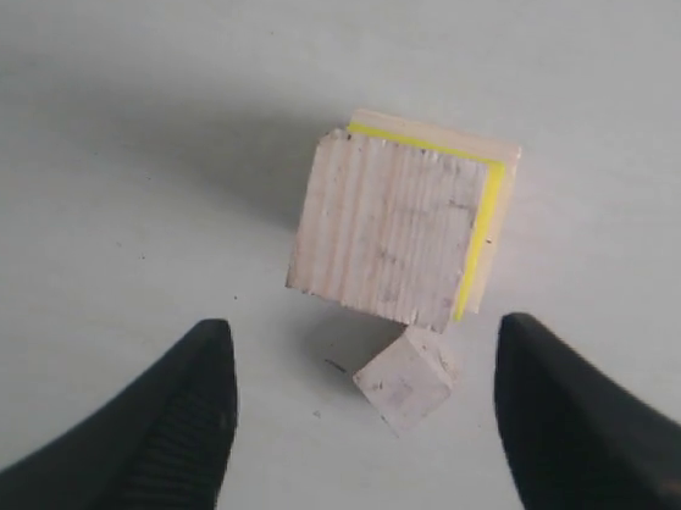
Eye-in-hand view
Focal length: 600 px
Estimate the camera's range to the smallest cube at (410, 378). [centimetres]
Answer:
31.9
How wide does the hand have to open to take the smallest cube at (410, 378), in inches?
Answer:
1.5
